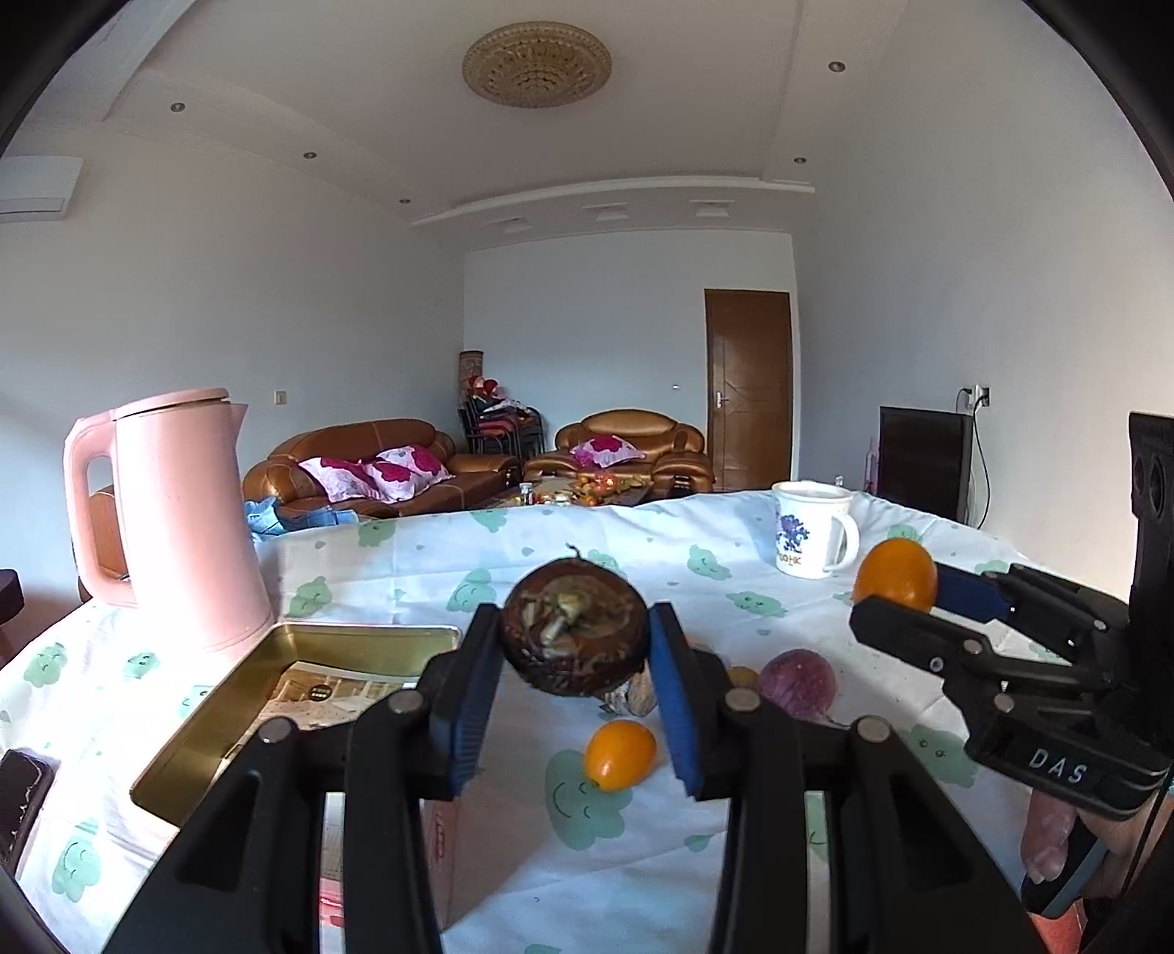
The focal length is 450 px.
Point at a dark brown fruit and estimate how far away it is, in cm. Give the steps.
Position in the image: (572, 621)
Opposite edges: (502, 627), (646, 627)
Size in pixels = 646 - 502 = 144 px
Physical size: about 3.5 cm
Distance from the camera = focal length * physical size / size in pixels = 450 * 3.5 / 144 = 10.9 cm
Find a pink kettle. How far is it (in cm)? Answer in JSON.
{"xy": [193, 568], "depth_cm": 26.2}
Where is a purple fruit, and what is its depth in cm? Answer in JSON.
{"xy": [797, 680], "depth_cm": 21.6}
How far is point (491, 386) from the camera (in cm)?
438.4
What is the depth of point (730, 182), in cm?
289.0
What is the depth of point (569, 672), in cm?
9.9
